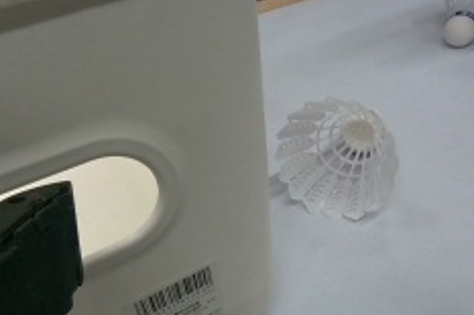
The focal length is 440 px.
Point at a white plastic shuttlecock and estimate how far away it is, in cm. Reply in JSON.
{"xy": [336, 149], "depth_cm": 27.1}
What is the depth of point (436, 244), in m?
0.21
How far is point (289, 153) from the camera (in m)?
0.26
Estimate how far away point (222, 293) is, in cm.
14.8
